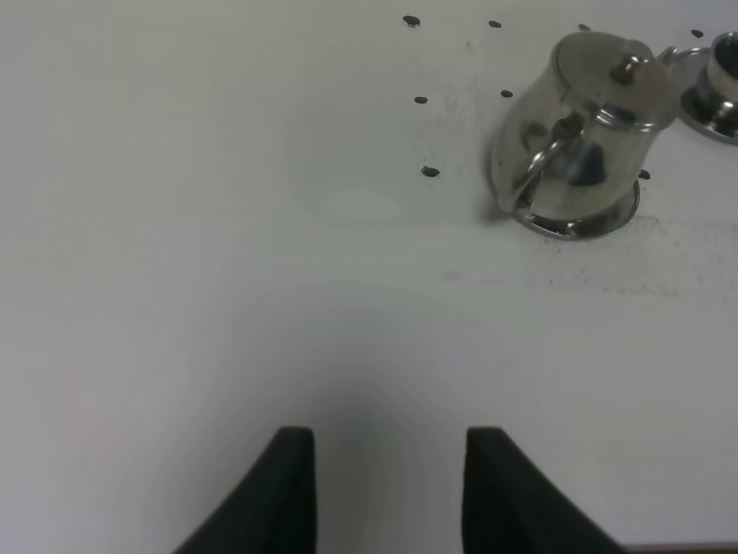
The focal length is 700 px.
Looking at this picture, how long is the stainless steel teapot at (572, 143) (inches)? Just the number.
4.4
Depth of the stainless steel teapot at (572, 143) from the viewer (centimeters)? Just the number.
37.1
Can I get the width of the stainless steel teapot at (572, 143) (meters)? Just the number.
0.078
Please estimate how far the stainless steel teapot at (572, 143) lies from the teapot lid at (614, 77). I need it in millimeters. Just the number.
38
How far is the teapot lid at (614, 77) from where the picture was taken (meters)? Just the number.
0.362
